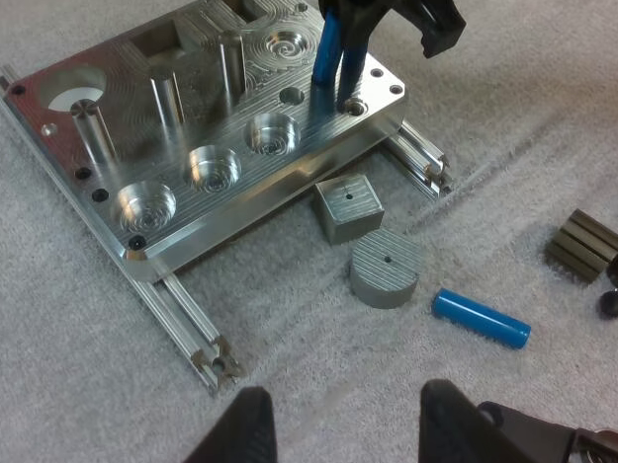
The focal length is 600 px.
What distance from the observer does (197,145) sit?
0.40 meters

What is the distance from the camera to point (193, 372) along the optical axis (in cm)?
37.7

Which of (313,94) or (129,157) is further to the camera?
(313,94)

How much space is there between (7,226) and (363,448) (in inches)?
11.28

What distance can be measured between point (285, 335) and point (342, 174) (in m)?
0.14

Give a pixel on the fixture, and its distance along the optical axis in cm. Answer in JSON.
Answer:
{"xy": [221, 125], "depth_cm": 41.5}

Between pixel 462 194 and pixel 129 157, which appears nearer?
pixel 129 157

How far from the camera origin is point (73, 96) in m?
0.44

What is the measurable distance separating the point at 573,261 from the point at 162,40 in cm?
34.3

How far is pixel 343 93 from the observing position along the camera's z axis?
17.19 inches

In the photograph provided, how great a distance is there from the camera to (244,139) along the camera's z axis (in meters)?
0.41

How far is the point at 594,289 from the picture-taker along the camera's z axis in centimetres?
42.2

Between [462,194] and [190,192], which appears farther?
[462,194]

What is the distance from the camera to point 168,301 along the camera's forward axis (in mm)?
380

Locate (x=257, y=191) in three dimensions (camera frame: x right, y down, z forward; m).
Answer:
(-0.033, -0.026, 0.390)

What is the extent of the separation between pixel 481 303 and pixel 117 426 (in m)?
0.25

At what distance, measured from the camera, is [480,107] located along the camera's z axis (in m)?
0.51

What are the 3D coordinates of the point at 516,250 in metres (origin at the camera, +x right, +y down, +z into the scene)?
(0.151, 0.014, 0.436)
